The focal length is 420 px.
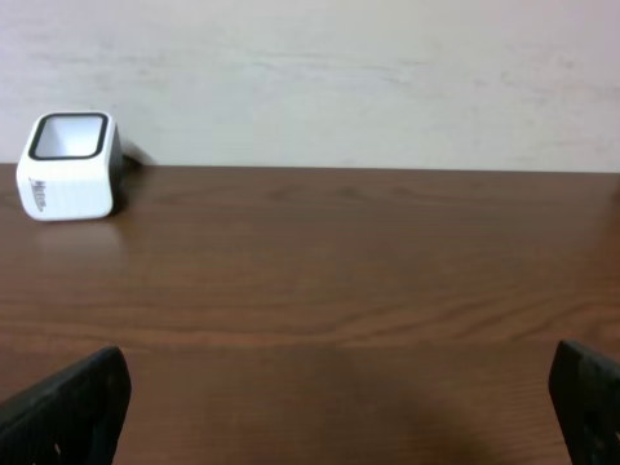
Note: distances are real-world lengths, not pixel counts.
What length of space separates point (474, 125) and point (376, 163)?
0.489ft

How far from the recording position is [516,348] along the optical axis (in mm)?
320

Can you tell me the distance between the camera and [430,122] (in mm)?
580

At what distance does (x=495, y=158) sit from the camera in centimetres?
61.1

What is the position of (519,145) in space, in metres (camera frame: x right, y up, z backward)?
(0.311, 0.129, -0.602)

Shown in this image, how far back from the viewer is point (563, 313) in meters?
0.354

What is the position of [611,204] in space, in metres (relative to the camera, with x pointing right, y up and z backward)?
(0.406, 0.037, -0.539)

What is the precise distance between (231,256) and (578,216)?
1.397ft

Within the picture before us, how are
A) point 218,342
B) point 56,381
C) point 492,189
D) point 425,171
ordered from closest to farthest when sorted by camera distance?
1. point 56,381
2. point 218,342
3. point 492,189
4. point 425,171

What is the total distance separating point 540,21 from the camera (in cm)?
51.7

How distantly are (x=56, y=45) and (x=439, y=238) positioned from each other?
51.1 cm

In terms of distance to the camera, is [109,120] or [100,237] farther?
[109,120]

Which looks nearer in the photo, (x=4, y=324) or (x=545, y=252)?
(x=4, y=324)

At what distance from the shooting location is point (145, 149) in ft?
1.938

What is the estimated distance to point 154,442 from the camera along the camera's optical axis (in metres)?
0.254

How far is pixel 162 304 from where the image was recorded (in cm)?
35.6

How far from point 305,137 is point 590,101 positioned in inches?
16.12
